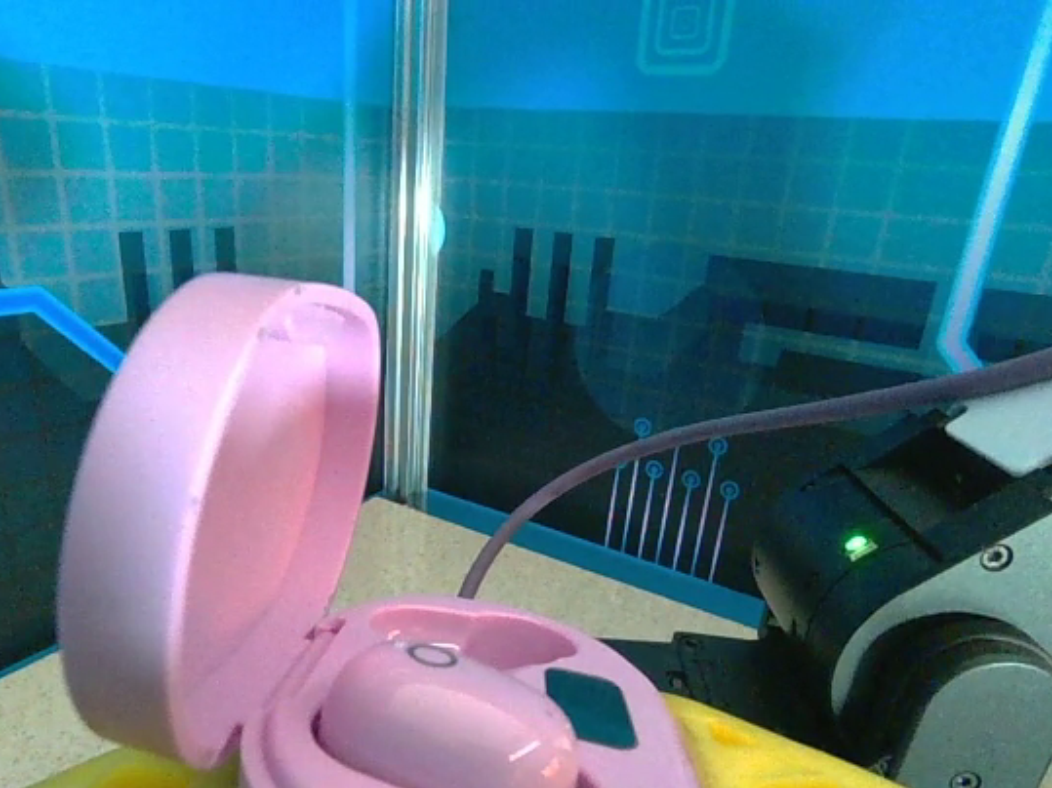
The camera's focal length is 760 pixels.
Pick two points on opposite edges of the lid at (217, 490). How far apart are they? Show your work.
True span ≈ 4.4 cm
Edge pixels: (144, 747), (278, 280)
Apparent span = √((278 − 144)² + (747 − 280)²) = 486 px
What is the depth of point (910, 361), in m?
0.58
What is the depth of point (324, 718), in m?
0.07
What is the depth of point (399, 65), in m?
0.73
